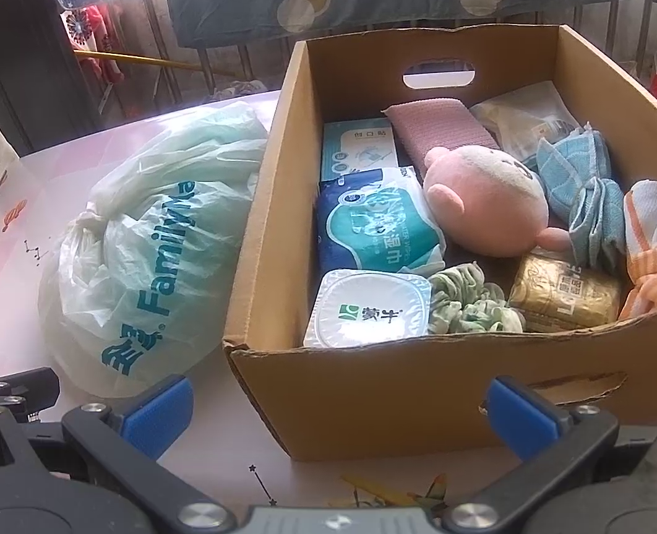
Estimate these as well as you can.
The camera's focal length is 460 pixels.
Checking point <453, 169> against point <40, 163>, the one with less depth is point <453, 169>.
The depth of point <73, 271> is 30.9 cm.
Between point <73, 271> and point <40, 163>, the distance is 47.6 cm.
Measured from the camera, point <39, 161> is 64.9 cm away.
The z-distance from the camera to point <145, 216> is 31.3 cm.
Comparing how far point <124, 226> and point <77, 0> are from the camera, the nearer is point <124, 226>.
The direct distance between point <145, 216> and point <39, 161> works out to 50.7 cm.
